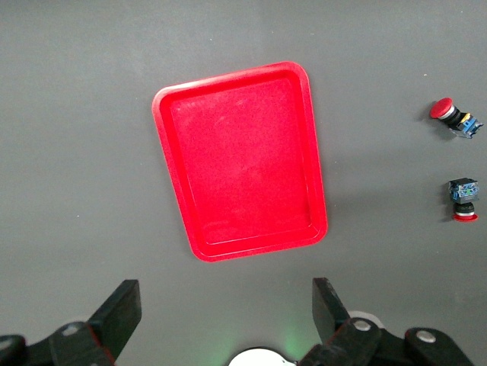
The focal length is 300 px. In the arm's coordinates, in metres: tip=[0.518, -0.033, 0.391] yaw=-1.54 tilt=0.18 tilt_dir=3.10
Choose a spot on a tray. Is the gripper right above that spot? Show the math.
Tray: pixel (237, 133)
Spot straight below the gripper: (242, 163)
Offset right in the image: about -0.007 m
Offset up in the image: about 0.055 m
Image right, in the arm's axes = (cos(yaw), sin(yaw)) = (cos(-1.54), sin(-1.54)) = (0.031, -1.000)
Image up, in the arm's axes = (-sin(yaw), cos(yaw)) = (1.000, 0.031)
Move = offset right * image right + offset up * image up = -0.007 * (0.031, -1.000) + 0.055 * (1.000, 0.031) = (0.055, 0.009) m
Goal = tip + move = (0.518, -0.033) + (0.055, 0.009) = (0.573, -0.024) m
Length of the move = sqrt(0.055^2 + 0.009^2) = 0.056 m
Lined up (within 0.02 m)? 0.056 >= 0.02, so no
